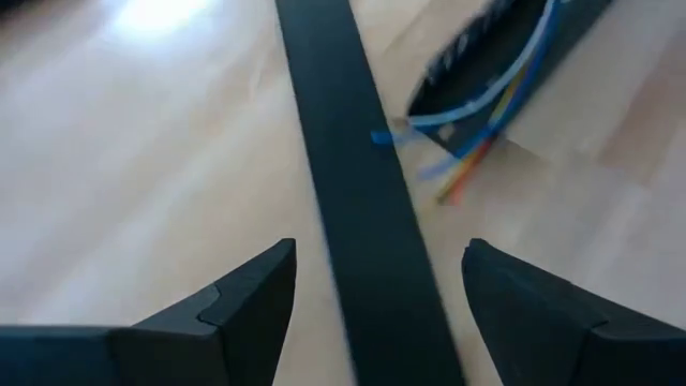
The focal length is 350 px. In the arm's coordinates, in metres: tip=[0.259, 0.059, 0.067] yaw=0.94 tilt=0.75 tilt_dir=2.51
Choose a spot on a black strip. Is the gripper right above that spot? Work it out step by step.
Black strip: pixel (403, 354)
Spot straight below the gripper: (366, 289)
Offset right in the picture ~ 0.017 m
Offset up in the picture ~ -0.031 m
Picture right, in the arm's axes = (cos(yaw), sin(yaw)) = (cos(0.94), sin(0.94)) = (0.590, 0.808)
Picture up, in the arm's axes = (-sin(yaw), cos(yaw)) = (-0.808, 0.590)
Move = offset right * picture right + offset up * picture up = 0.017 * (0.590, 0.808) + (-0.031) * (-0.808, 0.590) = (0.035, -0.005) m
New position = tip + move = (0.259, 0.059) + (0.035, -0.005) = (0.294, 0.054) m
Distance to move = sqrt(0.035**2 + (-0.005)**2) = 0.035 m
Lined up (within 0.02 m)? 0.035 >= 0.02, so no
